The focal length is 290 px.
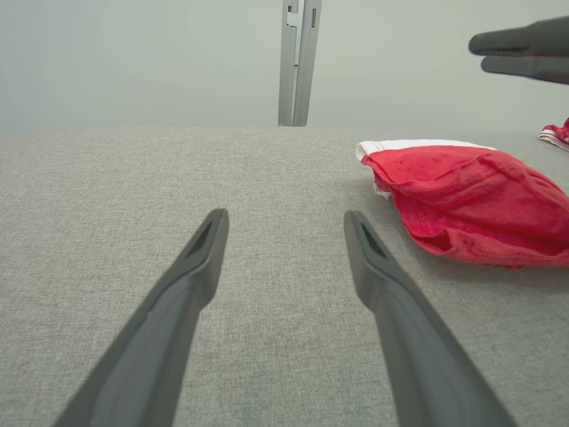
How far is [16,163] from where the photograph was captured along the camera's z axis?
0.314 m

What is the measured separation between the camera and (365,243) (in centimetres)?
9.2

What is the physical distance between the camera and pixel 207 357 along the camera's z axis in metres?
0.167

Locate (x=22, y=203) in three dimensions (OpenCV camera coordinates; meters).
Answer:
(-0.242, -0.009, 0.254)

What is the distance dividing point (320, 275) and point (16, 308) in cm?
20.2

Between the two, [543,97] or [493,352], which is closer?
[493,352]

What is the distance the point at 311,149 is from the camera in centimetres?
36.3

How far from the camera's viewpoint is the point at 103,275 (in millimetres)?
200

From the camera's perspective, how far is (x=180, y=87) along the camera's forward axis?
661 millimetres

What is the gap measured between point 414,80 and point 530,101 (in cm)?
36.9

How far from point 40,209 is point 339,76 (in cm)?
65.5

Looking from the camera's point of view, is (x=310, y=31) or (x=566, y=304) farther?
(x=310, y=31)

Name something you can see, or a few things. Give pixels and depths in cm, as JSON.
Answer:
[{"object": "garment", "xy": [480, 201], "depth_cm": 21.4}, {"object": "grey post", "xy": [299, 58], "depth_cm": 65.5}]

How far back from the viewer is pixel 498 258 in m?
0.201

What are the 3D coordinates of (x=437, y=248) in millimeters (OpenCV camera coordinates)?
(109, 25, 210)

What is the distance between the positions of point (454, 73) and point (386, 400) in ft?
2.662

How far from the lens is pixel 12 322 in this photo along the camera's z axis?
6.74 inches

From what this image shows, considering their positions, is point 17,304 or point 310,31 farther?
point 310,31
